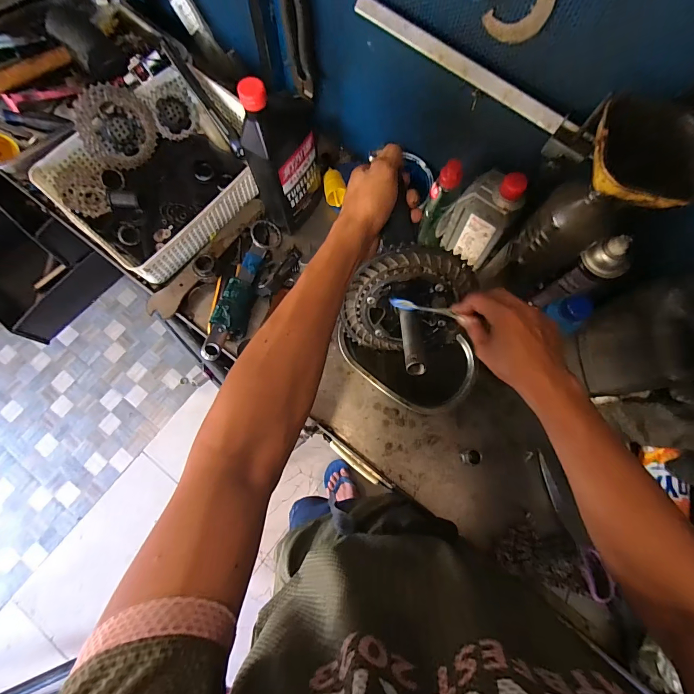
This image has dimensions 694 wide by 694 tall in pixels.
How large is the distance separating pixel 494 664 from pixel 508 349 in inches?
11.10

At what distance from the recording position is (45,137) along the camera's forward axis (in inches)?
23.25

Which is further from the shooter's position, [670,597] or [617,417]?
[617,417]

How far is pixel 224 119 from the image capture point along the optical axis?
63.6 cm

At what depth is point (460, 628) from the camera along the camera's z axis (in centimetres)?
26.7

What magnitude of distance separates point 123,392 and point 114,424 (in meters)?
0.126

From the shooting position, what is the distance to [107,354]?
1.443m

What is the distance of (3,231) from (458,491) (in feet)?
3.948

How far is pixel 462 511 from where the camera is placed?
0.525 m

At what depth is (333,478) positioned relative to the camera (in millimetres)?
1314

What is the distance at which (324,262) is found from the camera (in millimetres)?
344

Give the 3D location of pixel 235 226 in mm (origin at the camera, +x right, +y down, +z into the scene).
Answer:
(-192, -208, 626)

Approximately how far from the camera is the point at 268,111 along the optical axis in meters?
0.444

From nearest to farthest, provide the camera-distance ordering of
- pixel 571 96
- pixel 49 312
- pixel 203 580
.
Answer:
pixel 203 580 < pixel 571 96 < pixel 49 312

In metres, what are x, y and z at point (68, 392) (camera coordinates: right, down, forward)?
(-1.084, 0.176, 1.418)

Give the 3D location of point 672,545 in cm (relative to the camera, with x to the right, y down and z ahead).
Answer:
(27.6, 16.9, 30.9)

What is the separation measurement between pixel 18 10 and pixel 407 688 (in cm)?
104.6

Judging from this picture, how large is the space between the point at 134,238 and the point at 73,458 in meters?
1.143

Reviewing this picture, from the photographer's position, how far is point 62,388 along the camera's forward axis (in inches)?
55.94

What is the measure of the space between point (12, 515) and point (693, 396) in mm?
1932

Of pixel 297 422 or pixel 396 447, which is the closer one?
pixel 297 422

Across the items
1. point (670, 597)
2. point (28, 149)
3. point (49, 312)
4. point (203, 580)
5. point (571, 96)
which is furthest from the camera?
point (49, 312)

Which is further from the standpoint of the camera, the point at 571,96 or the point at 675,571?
the point at 571,96
